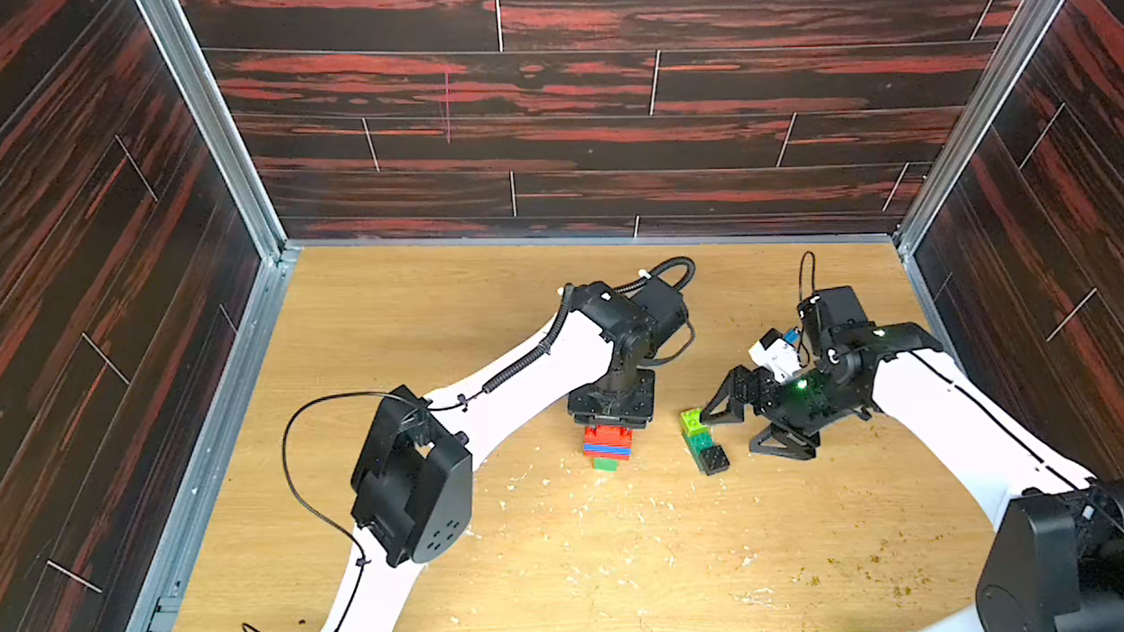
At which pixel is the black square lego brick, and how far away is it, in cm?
(714, 459), 91.3 cm
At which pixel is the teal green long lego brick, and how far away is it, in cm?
(696, 442), 95.1 cm
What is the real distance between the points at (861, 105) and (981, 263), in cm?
31.4
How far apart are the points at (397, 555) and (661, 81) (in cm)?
75.8
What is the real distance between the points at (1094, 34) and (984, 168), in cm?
25.8
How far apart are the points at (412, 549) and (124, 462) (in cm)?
54.3
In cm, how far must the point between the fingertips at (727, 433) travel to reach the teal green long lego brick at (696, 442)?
11.7
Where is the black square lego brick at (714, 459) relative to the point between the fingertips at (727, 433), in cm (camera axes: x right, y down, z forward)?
0.1, 4.9, 7.3
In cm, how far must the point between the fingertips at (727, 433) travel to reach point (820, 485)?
19.7
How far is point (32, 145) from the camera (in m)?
0.69
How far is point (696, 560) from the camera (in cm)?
86.5
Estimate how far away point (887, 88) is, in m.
1.01
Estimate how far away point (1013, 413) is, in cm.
97.8
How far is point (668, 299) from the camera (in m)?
0.71
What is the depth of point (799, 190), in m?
1.18
